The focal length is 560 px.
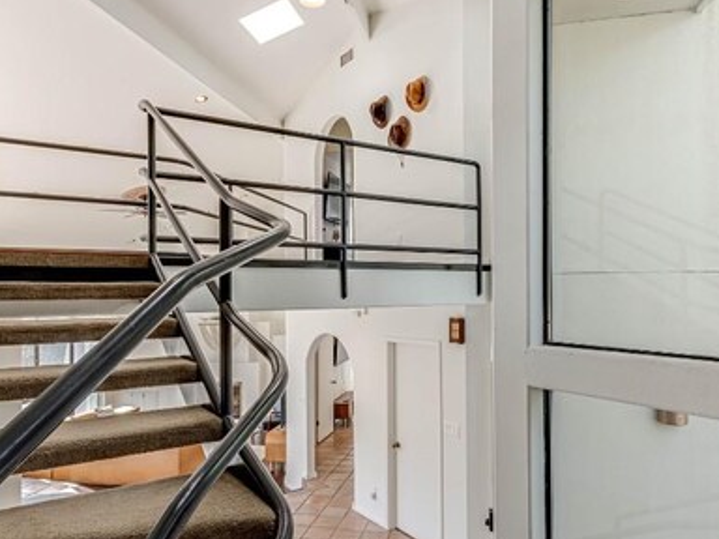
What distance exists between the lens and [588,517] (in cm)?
276

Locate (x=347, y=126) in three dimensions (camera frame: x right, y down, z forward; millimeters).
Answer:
(-154, -1793, 7169)

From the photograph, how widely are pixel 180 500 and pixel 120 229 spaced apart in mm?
6729

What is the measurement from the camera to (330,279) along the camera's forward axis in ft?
11.6

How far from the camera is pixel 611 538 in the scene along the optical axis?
274 centimetres

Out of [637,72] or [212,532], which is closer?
[212,532]

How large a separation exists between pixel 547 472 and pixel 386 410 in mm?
3398

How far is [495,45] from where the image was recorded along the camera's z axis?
9.94 ft

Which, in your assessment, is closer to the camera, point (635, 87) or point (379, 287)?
point (635, 87)

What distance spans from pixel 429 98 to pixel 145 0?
2.63 meters

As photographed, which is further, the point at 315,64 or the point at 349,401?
the point at 349,401

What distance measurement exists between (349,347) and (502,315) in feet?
12.9

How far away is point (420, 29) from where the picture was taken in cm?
565

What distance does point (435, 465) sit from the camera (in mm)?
5425

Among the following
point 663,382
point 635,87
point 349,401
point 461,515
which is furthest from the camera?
point 349,401

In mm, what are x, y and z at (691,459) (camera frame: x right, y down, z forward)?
(1463, 840, 2446)

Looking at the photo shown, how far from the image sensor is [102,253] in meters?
2.52

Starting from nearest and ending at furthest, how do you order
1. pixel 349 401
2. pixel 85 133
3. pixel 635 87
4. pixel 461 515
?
pixel 635 87 < pixel 461 515 < pixel 85 133 < pixel 349 401

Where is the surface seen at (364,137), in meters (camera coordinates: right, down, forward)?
(0.05, -1.50, 6.51)

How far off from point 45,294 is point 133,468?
689 cm

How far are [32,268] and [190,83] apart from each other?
4181mm

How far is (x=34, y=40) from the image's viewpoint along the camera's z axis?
482 centimetres

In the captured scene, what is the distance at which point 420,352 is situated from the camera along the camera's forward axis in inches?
225
